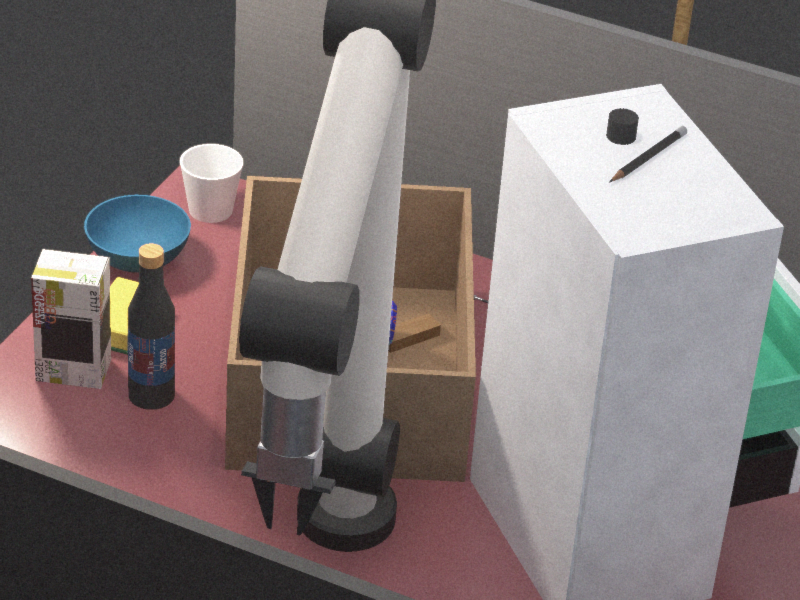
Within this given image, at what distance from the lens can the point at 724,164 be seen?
2587 millimetres

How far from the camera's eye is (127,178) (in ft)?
15.317

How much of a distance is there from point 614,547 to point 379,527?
0.995ft

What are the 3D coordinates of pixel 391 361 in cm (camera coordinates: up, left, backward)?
(-8.2, 1.1, -314.5)

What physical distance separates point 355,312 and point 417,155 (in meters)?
1.173

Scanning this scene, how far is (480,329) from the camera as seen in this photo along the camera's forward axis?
3.217m

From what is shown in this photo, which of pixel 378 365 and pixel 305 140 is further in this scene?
pixel 305 140

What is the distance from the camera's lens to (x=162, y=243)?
331.6 cm

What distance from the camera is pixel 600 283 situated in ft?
8.169

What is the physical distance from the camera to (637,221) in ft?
8.173

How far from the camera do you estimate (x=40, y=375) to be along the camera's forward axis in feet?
10.060

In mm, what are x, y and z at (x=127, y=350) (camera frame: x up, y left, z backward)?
(-66, 358, -3122)

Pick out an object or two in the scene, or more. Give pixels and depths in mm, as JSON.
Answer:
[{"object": "bowl", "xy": [136, 228], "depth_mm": 3329}, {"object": "block", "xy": [414, 332], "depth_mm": 3169}]

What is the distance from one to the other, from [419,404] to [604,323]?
0.450 meters

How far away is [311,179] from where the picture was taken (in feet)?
7.841

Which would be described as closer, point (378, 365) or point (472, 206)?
point (378, 365)

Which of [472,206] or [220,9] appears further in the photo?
[220,9]

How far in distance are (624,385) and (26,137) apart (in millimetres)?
2455
